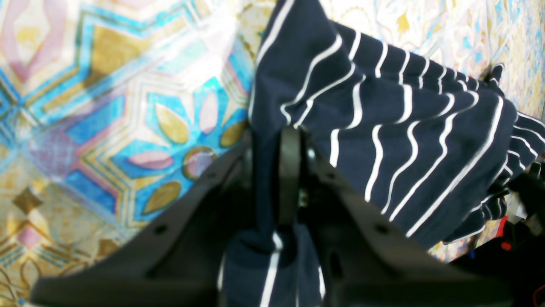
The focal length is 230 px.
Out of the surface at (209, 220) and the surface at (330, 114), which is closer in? The surface at (209, 220).
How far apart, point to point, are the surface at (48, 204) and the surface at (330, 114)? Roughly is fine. Approximately 13 cm.
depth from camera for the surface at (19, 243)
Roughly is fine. Approximately 8 cm.
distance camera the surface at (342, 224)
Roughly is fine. Approximately 7 cm.
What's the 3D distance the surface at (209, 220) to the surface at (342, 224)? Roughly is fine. Approximately 4 cm.
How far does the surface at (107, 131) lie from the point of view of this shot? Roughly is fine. Approximately 9 cm.
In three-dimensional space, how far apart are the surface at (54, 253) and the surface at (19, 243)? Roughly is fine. Approximately 1 cm.
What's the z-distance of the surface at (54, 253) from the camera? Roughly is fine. Approximately 9 cm.
